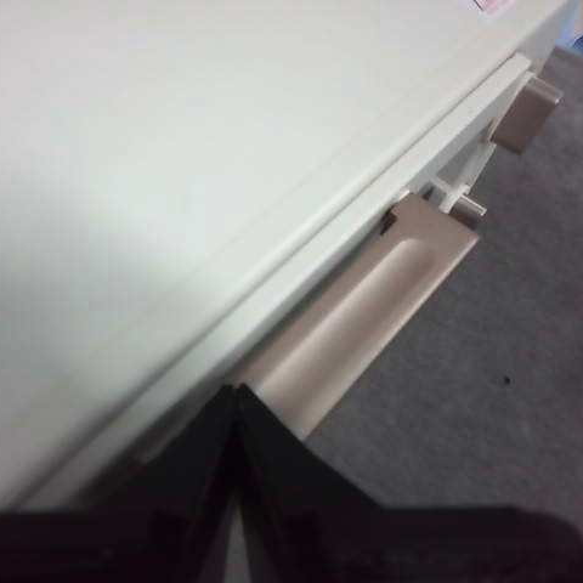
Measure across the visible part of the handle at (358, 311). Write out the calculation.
True size ≈ 2.1 cm
Edges: (330, 286), (390, 339)
Size in pixels = sqrt((390 - 330)^2 + (339 - 286)^2) = 80 px
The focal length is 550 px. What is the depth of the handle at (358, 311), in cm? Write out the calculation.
Depth = focal length * true size / size in pixels = 550 * 2.1 / 80 = 14.4 cm
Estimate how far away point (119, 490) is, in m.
0.09
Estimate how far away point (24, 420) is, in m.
0.12
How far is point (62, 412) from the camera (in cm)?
12.6
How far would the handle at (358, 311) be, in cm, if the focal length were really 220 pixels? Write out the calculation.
Depth = focal length * true size / size in pixels = 220 * 2.1 / 80 = 5.8 cm
